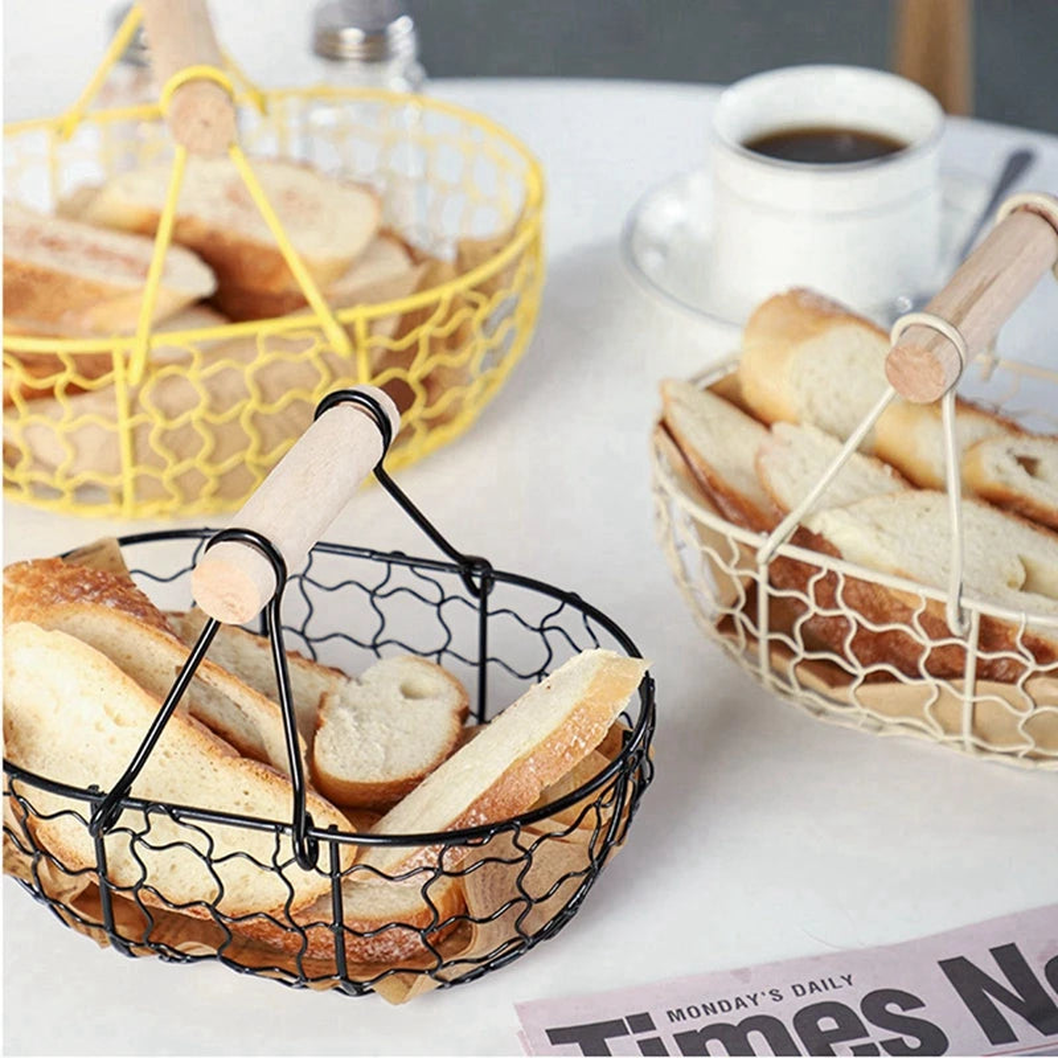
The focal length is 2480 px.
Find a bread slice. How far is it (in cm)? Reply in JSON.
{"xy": [240, 220], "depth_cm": 86.7}
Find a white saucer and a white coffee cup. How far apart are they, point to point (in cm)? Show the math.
White saucer: at (689, 225), depth ~ 97.4 cm
White coffee cup: at (824, 201), depth ~ 89.3 cm
Gap across the image ~ 4.3 cm
Depth gap = 97.4 - 89.3 = 8.1 cm
Distance = sqrt(gap across the image**2 + depth gap**2) = sqrt(4.3**2 + 8.1**2) = 9.2 cm
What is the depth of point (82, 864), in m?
0.65
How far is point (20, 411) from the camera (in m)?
0.79
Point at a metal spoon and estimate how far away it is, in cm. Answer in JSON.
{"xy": [983, 217], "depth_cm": 95.5}
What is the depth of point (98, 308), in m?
0.82
